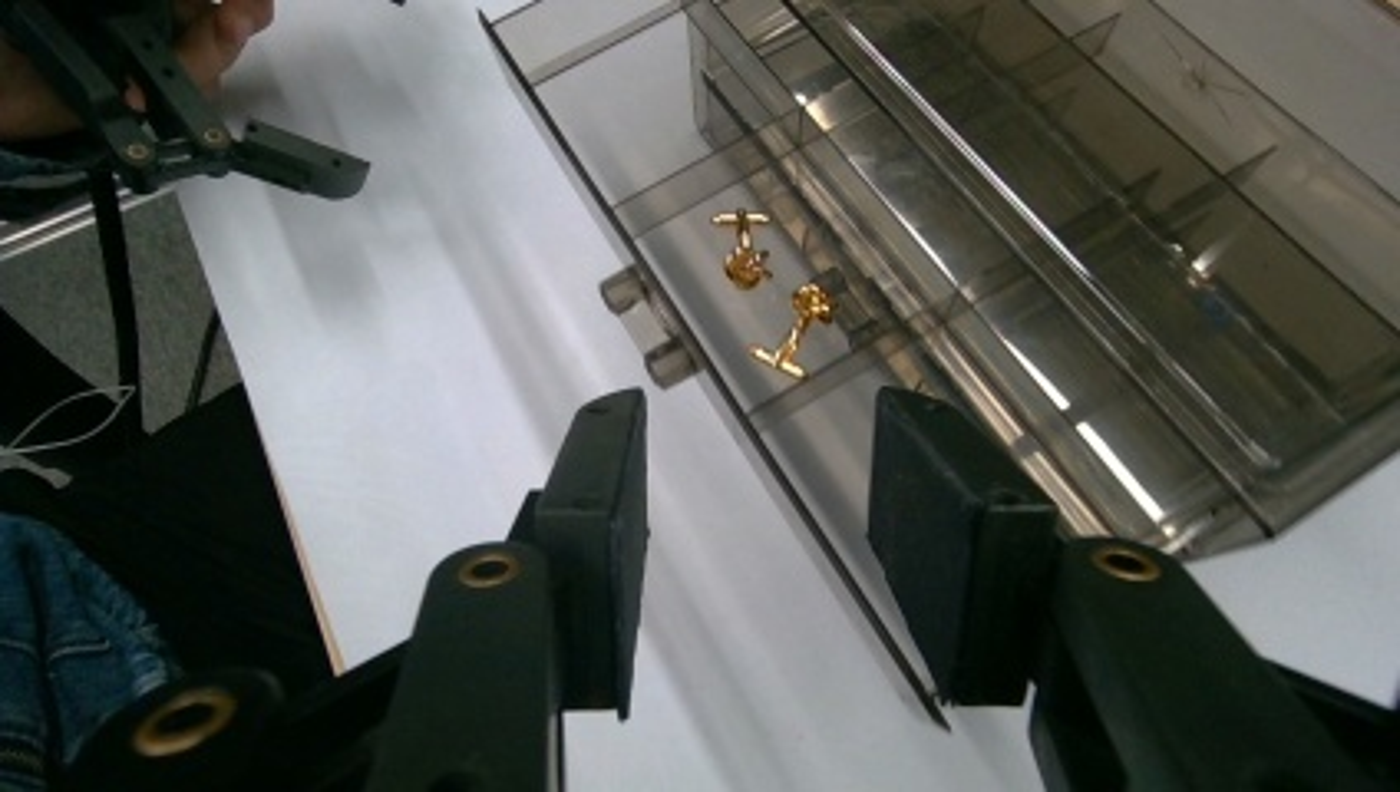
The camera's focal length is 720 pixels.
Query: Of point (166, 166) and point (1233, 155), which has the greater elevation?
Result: point (166, 166)
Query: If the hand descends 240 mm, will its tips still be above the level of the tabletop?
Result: No.
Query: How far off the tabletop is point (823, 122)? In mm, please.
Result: 84
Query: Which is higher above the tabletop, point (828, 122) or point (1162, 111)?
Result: point (828, 122)
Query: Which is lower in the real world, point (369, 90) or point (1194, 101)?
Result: point (369, 90)
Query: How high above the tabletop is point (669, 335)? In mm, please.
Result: 85
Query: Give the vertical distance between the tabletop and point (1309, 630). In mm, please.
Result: 0
